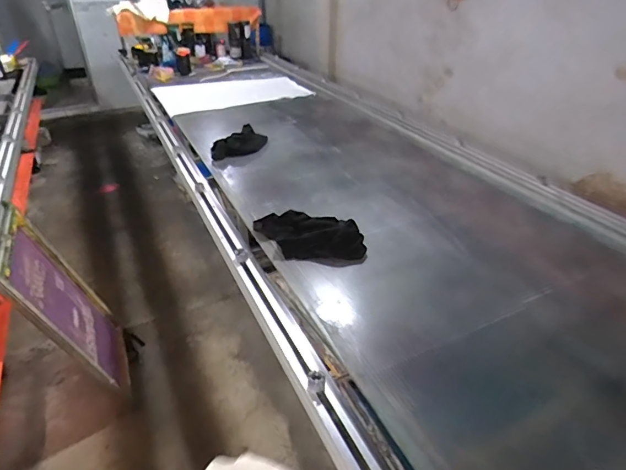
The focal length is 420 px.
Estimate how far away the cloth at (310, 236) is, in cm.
142.8
